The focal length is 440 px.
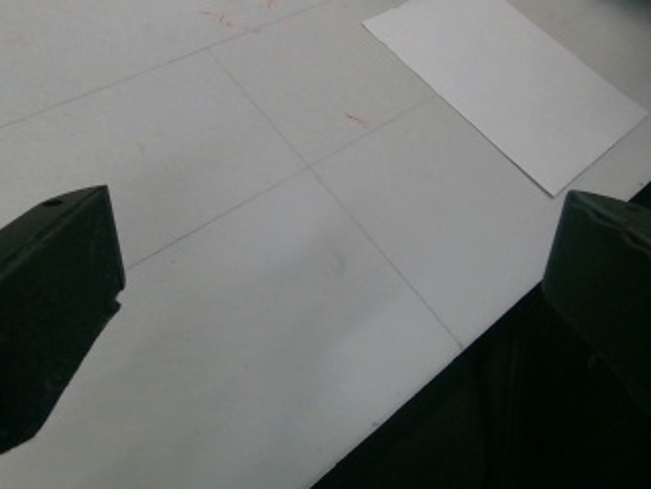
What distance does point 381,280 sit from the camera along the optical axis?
194mm

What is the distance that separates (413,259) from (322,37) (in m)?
0.144

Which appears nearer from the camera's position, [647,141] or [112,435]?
[112,435]

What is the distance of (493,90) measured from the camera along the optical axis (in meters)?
0.261

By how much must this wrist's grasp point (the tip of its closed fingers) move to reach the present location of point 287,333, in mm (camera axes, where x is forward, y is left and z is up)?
(68, 14, -40)

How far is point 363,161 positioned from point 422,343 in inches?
3.62

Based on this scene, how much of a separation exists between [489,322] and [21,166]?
0.707 ft

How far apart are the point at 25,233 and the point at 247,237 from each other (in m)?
0.125

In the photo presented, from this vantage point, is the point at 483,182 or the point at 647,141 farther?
the point at 647,141

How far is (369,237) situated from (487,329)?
0.214 ft

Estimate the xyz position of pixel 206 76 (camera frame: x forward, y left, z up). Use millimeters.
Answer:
(227, 62, 88)

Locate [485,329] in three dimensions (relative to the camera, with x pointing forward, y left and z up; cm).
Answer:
(19.4, -6.9, -3.6)

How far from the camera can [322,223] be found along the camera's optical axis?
20.1cm

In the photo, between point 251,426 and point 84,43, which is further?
point 84,43

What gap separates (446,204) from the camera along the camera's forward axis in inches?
8.61

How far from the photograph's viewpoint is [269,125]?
0.221 m

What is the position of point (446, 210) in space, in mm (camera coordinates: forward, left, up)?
(217, -58, 16)

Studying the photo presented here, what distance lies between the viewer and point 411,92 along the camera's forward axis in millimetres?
249

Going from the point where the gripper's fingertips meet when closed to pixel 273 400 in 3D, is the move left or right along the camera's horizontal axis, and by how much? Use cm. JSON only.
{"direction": "left", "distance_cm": 1.9}

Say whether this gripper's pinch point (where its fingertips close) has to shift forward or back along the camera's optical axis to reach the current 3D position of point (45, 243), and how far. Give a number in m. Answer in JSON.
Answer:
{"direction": "back", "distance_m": 0.042}

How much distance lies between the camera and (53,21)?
22.5 centimetres

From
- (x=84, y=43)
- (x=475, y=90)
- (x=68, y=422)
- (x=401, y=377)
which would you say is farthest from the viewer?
(x=475, y=90)

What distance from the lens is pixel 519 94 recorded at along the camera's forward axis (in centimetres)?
26.4

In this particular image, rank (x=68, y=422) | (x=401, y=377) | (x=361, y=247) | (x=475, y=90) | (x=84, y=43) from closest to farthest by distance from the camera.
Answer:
(x=68, y=422) < (x=401, y=377) < (x=361, y=247) < (x=84, y=43) < (x=475, y=90)

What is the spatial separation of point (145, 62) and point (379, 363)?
0.619 feet

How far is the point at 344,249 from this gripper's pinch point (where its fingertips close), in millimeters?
90

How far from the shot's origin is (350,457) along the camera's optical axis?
16.3 cm
